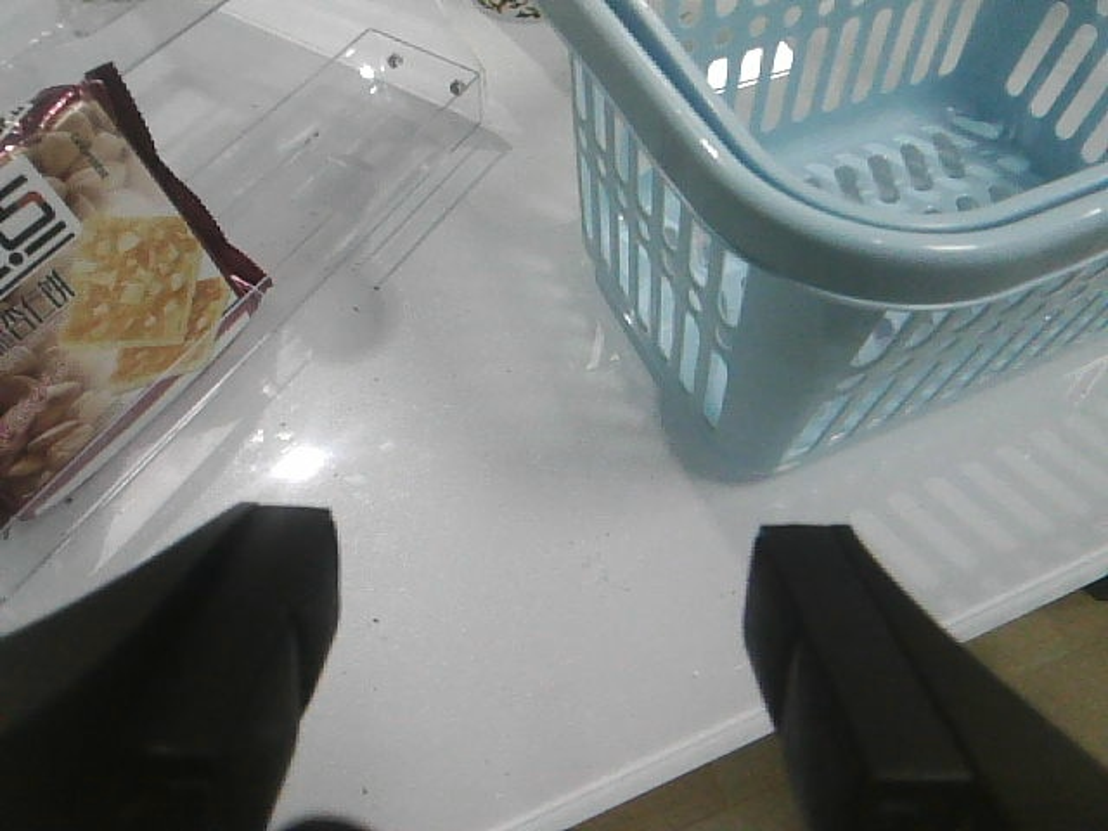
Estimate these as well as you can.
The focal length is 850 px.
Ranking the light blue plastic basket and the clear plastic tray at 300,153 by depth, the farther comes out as the clear plastic tray.
